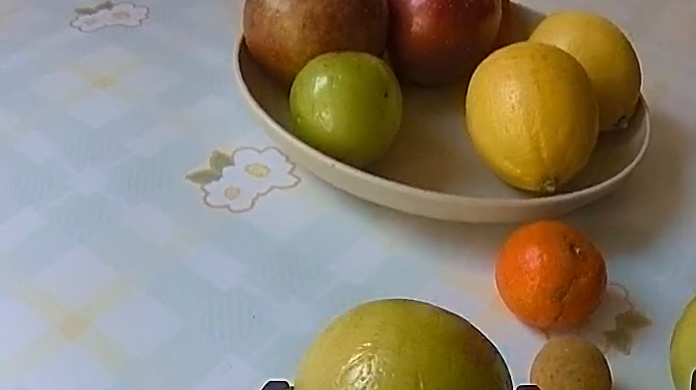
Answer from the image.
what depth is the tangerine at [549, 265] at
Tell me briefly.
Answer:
Close to 251 millimeters.
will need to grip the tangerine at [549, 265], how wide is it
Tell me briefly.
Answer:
About 40 millimeters across.
